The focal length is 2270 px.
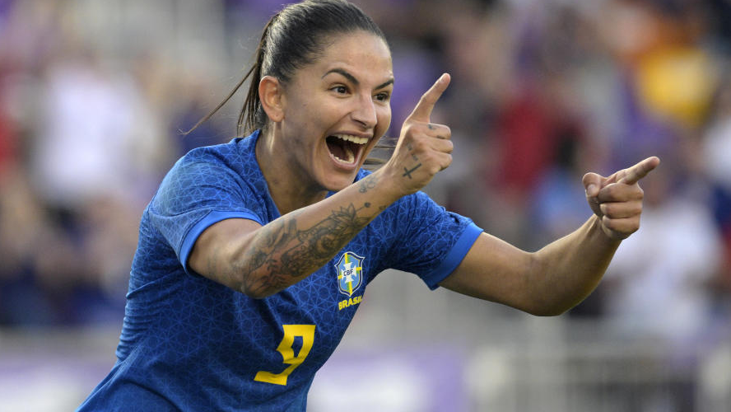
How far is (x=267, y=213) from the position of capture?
26.4ft

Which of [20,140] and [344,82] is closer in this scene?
[344,82]

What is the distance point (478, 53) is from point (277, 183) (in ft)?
38.7

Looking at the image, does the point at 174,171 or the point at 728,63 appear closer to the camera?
the point at 174,171

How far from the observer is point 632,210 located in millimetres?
7579

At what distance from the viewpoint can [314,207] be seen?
6.74 meters

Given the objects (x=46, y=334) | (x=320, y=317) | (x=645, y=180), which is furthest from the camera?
(x=645, y=180)

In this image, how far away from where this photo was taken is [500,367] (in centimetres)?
1684

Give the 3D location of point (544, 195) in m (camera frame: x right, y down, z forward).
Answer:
(1.48, -0.09, 18.77)

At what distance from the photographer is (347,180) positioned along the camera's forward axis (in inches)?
316

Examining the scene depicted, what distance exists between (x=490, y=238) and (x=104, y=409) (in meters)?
1.76

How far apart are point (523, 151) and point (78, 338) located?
4826mm

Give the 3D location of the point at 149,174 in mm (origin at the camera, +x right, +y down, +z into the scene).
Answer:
(-1728, -253, 18147)

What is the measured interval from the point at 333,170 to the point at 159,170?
406 inches

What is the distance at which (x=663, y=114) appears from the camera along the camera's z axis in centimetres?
2164

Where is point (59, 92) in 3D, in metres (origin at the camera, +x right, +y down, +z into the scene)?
(-2.45, -0.91, 18.16)

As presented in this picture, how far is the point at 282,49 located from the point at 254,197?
1.98ft

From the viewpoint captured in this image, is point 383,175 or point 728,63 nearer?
point 383,175

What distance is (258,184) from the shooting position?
8.07 m

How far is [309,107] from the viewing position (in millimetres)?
7865

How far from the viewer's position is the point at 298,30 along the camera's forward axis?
8.11 m

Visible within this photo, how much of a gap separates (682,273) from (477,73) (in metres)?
2.65

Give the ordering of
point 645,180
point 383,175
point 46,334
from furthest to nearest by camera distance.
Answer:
point 645,180 → point 46,334 → point 383,175
